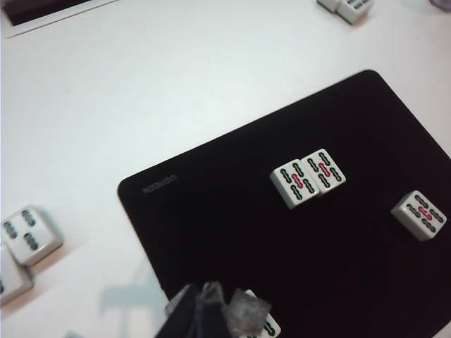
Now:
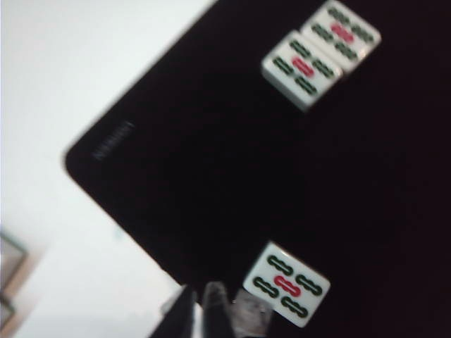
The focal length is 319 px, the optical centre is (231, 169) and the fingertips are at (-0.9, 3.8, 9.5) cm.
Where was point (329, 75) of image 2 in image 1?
[311, 191]
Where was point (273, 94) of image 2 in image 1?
[273, 191]
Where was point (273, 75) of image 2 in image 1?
[278, 179]
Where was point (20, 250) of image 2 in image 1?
[60, 239]
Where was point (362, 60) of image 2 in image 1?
[331, 188]
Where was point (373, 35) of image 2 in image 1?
[341, 176]
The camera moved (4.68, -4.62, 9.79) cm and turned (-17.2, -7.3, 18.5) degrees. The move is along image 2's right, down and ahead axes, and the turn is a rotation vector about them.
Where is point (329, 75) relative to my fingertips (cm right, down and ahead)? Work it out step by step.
Same point in image 1: (311, 191)
Lens distortion: small
Without the rotation = (311, 191) rotated by (17.2, 7.3, -18.5) degrees = (346, 58)
Parallax in x = 346 − 329 = 17 px
Pixels from centre = 346 − 231 = 115 px
Depth = (focal length × move right − pixels from centre × move ahead) ÷ parallax = (319 × 4.68 − 115 × 9.79) ÷ 17 = (1492.92 − 1125.85) ÷ 17 = 367.07 ÷ 17 = 21.6 cm
Right of the camera = (x − centre x) × depth ÷ focal length = (329 − 231) × 21.6 ÷ 319 = 6.6 cm
Down from the camera = (y − centre y) × depth ÷ focal length = (75 − 169) × 21.6 ÷ 319 = -6.4 cm
Offset = (right, down, depth) − fingertips = (6.6, -6.4, 21.6) − (-0.9, 3.8, 9.5) = (7.5, -10.2, 12.1) cm
If I closed now, would that point be between the fingertips? no
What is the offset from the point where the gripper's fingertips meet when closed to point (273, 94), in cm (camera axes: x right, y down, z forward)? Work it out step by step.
Same point in image 1: (273, 191)
Lens distortion: small
Without the rotation = (273, 191) rotated by (17.2, 7.3, -18.5) degrees = (306, 72)
Parallax in x = 306 − 273 = 33 px
Pixels from centre = 306 − 231 = 75 px
Depth = (focal length × move right − pixels from centre × move ahead) ÷ parallax = (319 × 4.68 − 75 × 9.79) ÷ 33 = (1492.92 − 734.25) ÷ 33 = 758.67 ÷ 33 = 23.0 cm
Right of the camera = (x − centre x) × depth ÷ focal length = (273 − 231) × 23.0 ÷ 319 = 3.0 cm
Down from the camera = (y − centre y) × depth ÷ focal length = (94 − 169) × 23.0 ÷ 319 = -5.4 cm
Offset = (right, down, depth) − fingertips = (3.0, -5.4, 23.0) − (-0.9, 3.8, 9.5) = (3.9, -9.2, 13.5) cm
If I closed now, would that point be between the fingertips? no
